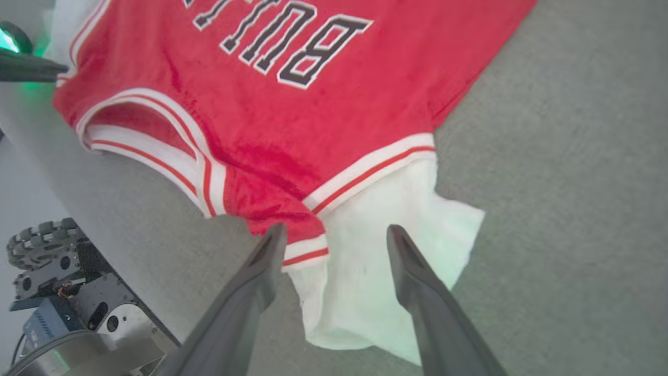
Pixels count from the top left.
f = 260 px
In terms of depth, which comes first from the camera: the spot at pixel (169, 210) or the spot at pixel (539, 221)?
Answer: The spot at pixel (539, 221).
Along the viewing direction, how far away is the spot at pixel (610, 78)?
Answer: Roughly 14.5 cm.
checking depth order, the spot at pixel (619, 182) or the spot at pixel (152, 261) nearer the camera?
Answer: The spot at pixel (619, 182).
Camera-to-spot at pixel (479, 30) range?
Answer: Roughly 15.8 cm.
